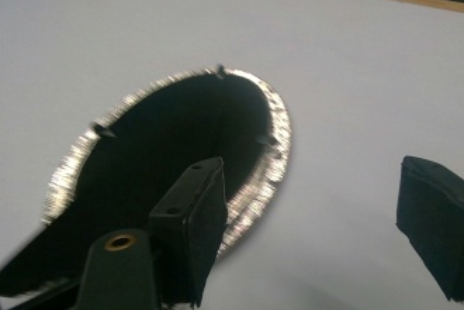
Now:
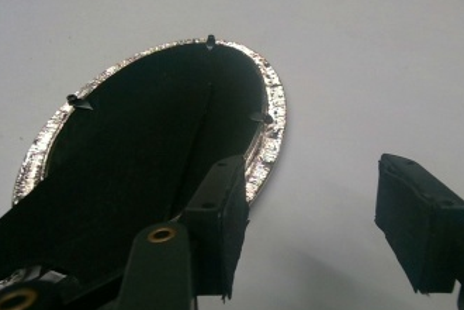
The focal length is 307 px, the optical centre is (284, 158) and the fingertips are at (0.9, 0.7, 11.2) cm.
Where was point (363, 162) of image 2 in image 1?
[372, 178]
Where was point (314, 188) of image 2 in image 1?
[321, 205]
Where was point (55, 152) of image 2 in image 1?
[83, 177]
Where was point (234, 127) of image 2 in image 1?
[241, 149]
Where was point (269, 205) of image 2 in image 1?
[277, 222]
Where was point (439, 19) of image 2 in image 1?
[436, 41]
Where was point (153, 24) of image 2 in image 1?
[167, 55]
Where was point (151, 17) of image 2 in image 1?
[165, 49]
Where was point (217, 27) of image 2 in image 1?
[225, 56]
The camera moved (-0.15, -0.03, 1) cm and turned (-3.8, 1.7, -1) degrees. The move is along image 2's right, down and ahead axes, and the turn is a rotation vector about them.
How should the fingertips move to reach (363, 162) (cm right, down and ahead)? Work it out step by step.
Match in image 1: (372, 178)
Lens distortion: small
Without the rotation = (372, 178) rotated by (3.8, -1.7, 1) degrees = (362, 159)
Shift in y = 159 - 162 = -3 px, too small to triangulate
Depth ≈ 17.0 cm
Right of the camera = (x - centre x) * depth / focal length = (363 - 284) * 17.0 / 307 = 4.4 cm
Down from the camera = (y - centre y) * depth / focal length = (162 - 158) * 17.0 / 307 = 0.2 cm
From the fingertips = (right, down, depth) - fingertips = (4.4, 0.2, 17.0) - (0.9, 0.7, 11.2) = (3.5, -0.5, 5.8) cm
Would the fingertips close on that exact spot? no
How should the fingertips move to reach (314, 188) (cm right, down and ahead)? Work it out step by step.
Match in image 1: (321, 205)
Lens distortion: small
Without the rotation = (321, 205) rotated by (3.8, -1.7, 1) degrees = (311, 185)
Shift in x = 311 - 314 = -3 px, too small to triangulate
Depth ≈ 15.6 cm
Right of the camera = (x - centre x) * depth / focal length = (314 - 284) * 15.6 / 307 = 1.5 cm
Down from the camera = (y - centre y) * depth / focal length = (188 - 158) * 15.6 / 307 = 1.5 cm
From the fingertips = (right, down, depth) - fingertips = (1.5, 1.5, 15.6) - (0.9, 0.7, 11.2) = (0.6, 0.8, 4.4) cm
Would the fingertips close on that exact spot? no
